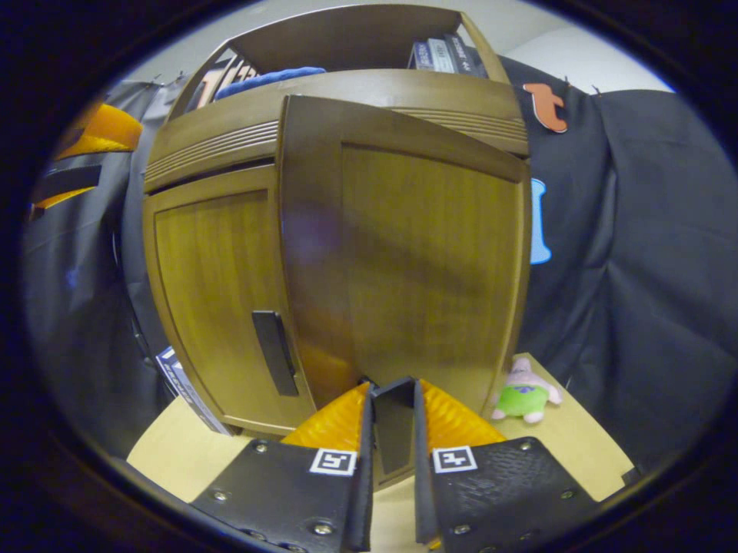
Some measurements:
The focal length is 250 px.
The real-world distance between the spot at x=522, y=408 and the spot at x=525, y=221 is approximately 43.0 centimetres.
The spot at x=260, y=195 is at a depth of 23.0 centimetres.
The distance between the lens and the spot at x=584, y=276 is 60.9 centimetres.
Between the spot at x=525, y=221 and the spot at x=522, y=408, the more distant from the lens is the spot at x=522, y=408.
The camera sees the spot at x=213, y=182 at a depth of 22.5 centimetres.
